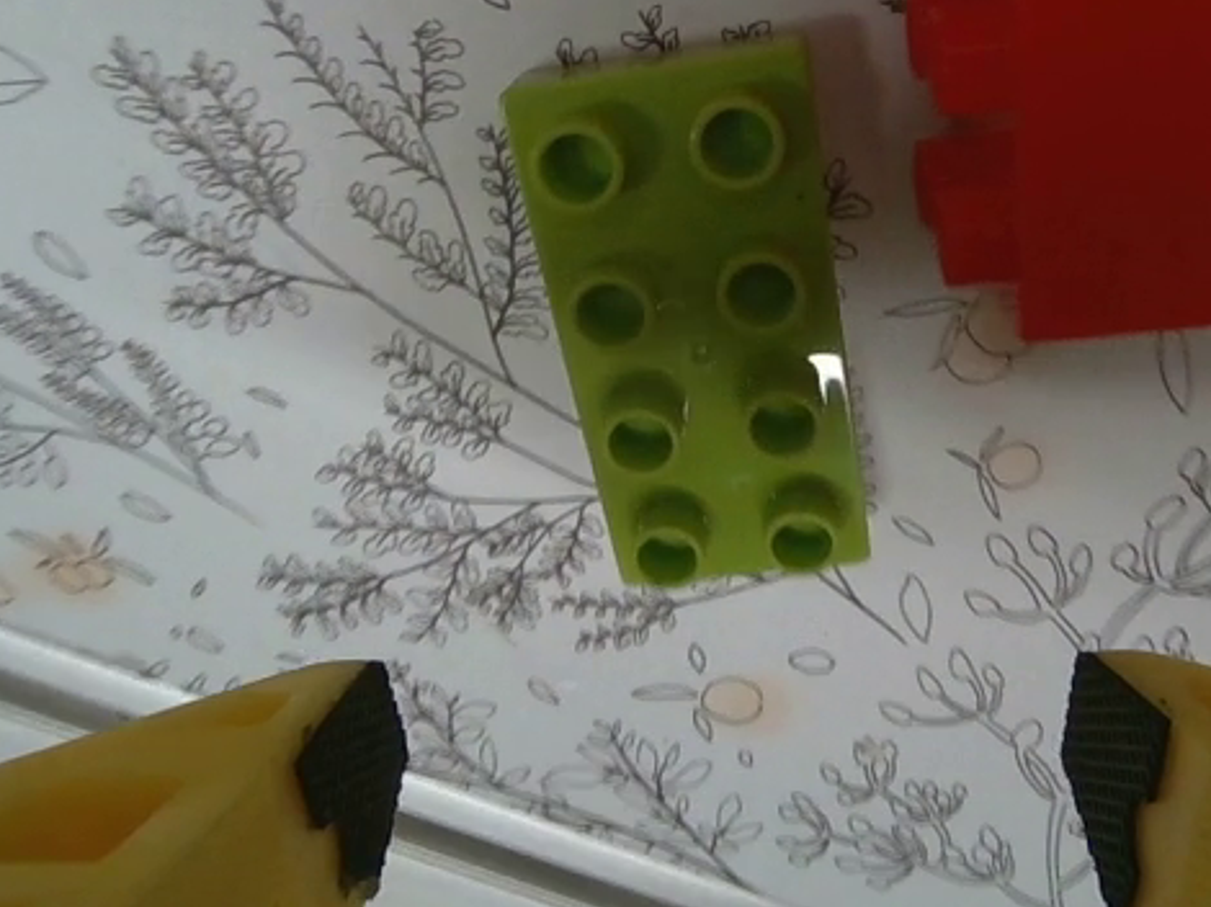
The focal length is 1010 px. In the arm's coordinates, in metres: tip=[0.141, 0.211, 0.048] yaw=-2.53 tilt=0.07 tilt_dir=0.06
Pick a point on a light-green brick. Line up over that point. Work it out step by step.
Light-green brick: at (694, 320)
Spot straight below the gripper: (746, 520)
Gap right in the picture: about -0.005 m
Gap up in the picture: about 0.026 m
Picture right, in the arm's axes = (cos(yaw), sin(yaw)) = (cos(-2.53), sin(-2.53)) = (-0.819, -0.574)
Picture up, in the arm's axes = (-sin(yaw), cos(yaw)) = (0.574, -0.819)
Move = gap right * picture right + gap up * picture up = -0.005 * (-0.819, -0.574) + 0.026 * (0.574, -0.819) = (0.019, -0.018) m
New position = tip + move = (0.141, 0.211) + (0.019, -0.018) = (0.160, 0.193) m
Length of the move = sqrt(0.019^2 + (-0.018)^2) = 0.026 m
Lined up already (within 0.02 m)? 0.026 >= 0.02, so no
